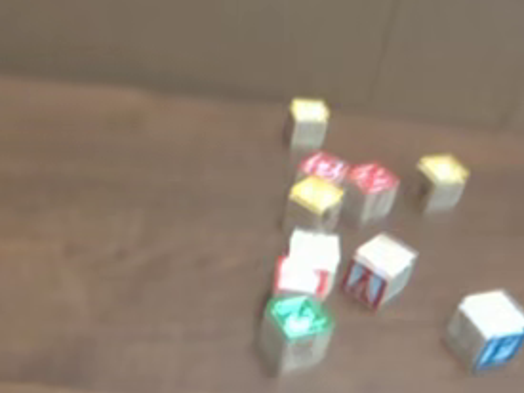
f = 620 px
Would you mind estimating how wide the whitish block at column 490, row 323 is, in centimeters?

4.9 centimeters

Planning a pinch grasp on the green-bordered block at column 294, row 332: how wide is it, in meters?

0.041 meters

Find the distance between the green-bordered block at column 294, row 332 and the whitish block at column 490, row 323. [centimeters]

12.2 centimeters

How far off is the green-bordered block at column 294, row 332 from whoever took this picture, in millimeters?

341 millimeters

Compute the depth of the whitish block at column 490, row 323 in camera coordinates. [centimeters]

36.6 centimeters

